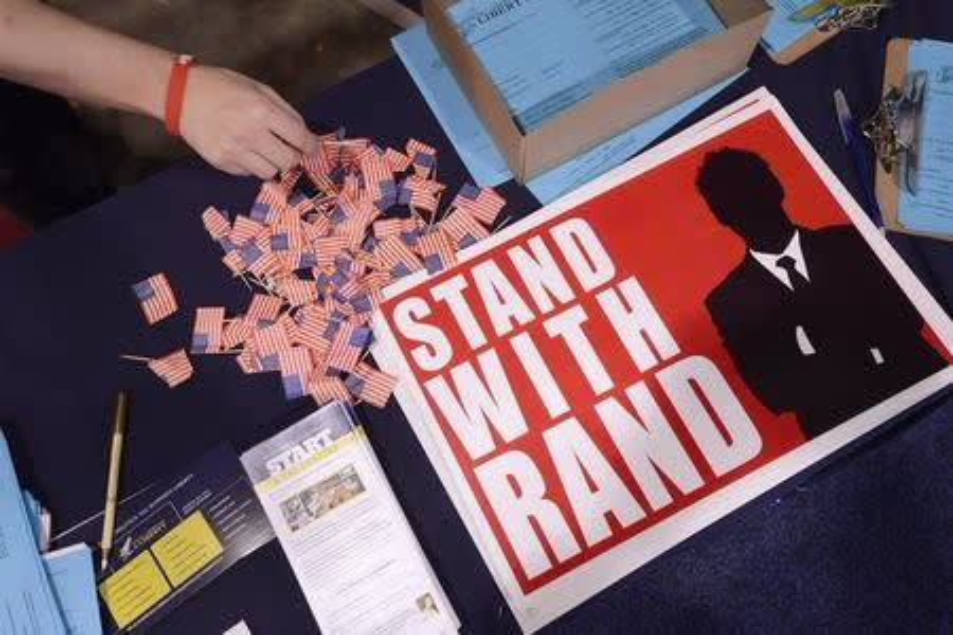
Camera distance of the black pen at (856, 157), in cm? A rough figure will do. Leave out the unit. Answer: 90
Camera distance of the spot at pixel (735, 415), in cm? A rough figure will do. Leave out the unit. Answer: 85
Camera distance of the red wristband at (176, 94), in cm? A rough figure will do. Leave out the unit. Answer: 87
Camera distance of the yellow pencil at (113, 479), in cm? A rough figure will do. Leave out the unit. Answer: 85
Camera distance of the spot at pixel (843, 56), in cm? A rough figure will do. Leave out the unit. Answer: 94
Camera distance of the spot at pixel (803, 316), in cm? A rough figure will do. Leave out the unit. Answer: 87
